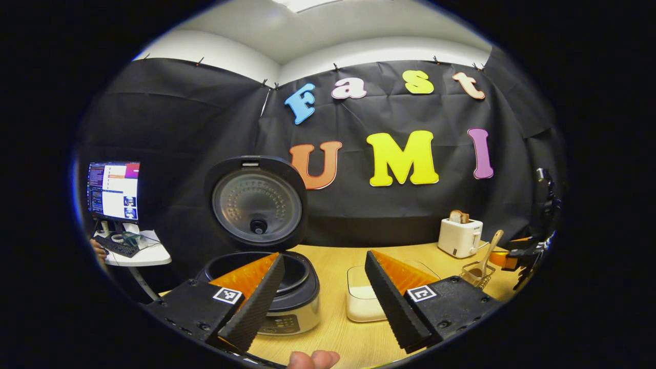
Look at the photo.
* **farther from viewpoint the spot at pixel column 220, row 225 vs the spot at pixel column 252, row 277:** The spot at pixel column 220, row 225.
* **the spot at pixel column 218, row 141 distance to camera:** 77.2cm.
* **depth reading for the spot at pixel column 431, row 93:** 57.5cm.
